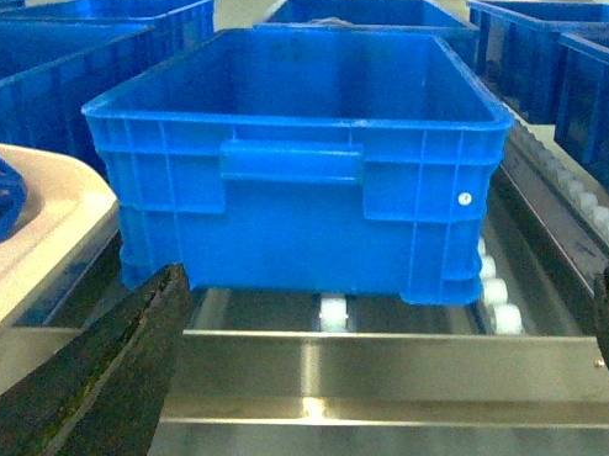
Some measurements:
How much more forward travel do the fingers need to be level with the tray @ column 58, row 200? That'd be 19 centimetres.
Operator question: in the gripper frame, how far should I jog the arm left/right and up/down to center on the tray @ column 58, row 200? Go 19 centimetres left and 11 centimetres down.
